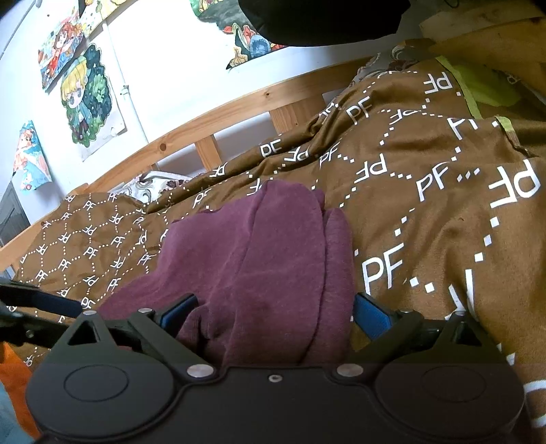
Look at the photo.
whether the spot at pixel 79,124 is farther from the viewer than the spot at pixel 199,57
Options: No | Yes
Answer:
Yes
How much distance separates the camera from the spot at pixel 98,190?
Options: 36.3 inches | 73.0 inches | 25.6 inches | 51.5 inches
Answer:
25.6 inches
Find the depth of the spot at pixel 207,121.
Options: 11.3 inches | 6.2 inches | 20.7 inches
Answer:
20.7 inches
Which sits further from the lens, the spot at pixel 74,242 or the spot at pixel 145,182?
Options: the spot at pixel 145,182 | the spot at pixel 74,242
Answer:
the spot at pixel 145,182
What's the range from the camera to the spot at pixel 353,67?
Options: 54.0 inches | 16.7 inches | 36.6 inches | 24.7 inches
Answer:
16.7 inches
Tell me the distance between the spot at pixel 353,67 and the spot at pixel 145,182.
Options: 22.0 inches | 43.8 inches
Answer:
22.0 inches
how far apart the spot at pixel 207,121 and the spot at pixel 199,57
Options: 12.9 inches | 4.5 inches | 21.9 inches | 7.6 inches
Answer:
7.6 inches
